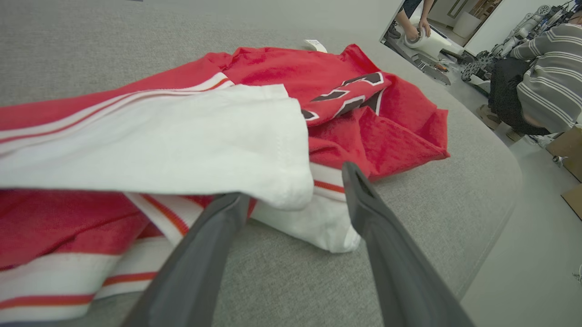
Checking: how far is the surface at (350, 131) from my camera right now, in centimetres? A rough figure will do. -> 16 cm.
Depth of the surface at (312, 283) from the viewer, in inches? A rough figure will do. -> 5 in.
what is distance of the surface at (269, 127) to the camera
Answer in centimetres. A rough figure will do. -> 11 cm.
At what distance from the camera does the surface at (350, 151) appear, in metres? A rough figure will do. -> 0.15 m.
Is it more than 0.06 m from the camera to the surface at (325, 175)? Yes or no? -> Yes.
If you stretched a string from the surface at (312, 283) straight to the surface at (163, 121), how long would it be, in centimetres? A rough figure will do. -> 12 cm.
